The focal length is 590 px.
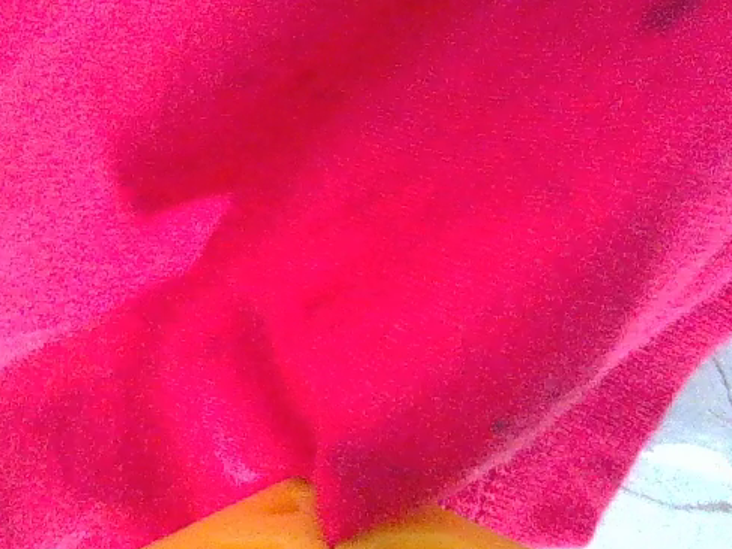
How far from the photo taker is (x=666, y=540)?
0.103 metres

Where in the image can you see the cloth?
(420, 223)

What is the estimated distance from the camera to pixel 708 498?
0.098m

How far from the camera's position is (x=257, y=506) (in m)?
0.077

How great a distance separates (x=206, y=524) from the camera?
0.072 metres

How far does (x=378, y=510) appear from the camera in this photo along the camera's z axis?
77 millimetres
